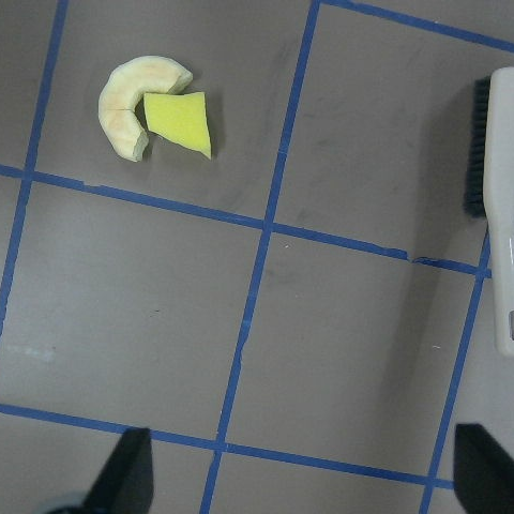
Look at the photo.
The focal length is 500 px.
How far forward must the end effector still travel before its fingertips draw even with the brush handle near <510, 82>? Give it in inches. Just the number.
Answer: 13.3
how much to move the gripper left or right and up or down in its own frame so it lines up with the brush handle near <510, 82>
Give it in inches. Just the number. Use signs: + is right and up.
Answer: 8.7, 7.6
